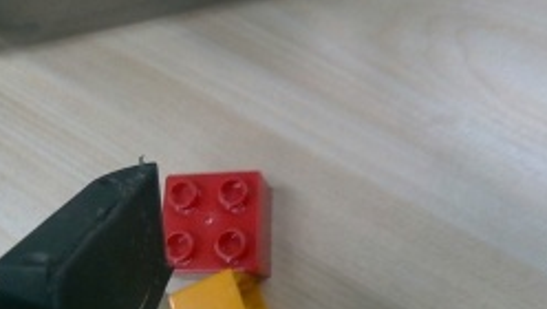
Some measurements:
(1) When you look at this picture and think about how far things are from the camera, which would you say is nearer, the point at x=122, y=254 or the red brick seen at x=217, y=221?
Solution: The point at x=122, y=254
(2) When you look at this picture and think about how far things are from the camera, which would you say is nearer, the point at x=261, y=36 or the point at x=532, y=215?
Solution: The point at x=532, y=215
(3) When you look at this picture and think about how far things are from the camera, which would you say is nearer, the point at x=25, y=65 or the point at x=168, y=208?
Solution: The point at x=168, y=208
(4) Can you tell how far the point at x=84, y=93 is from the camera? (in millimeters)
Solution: 202 mm
